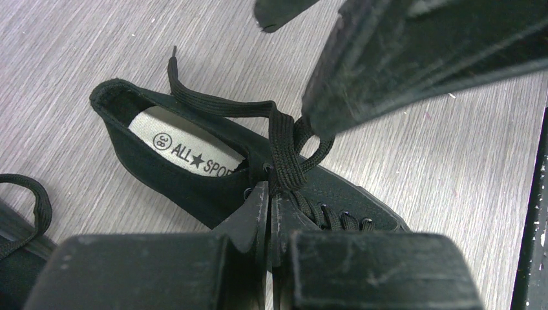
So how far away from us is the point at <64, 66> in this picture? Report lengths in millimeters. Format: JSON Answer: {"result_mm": 222}
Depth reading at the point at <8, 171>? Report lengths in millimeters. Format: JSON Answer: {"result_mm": 200}
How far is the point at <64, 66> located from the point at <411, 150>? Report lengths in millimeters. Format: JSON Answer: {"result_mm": 298}
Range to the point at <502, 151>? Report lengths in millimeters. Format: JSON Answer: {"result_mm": 259}
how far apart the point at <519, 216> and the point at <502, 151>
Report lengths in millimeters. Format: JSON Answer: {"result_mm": 60}
